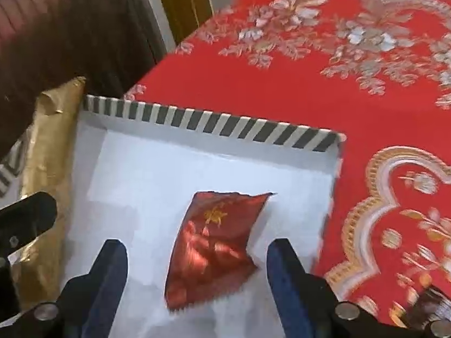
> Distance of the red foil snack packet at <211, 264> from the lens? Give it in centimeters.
Depth: 15.1 centimeters.
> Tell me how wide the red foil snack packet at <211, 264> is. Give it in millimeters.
It measures about 37 millimeters.
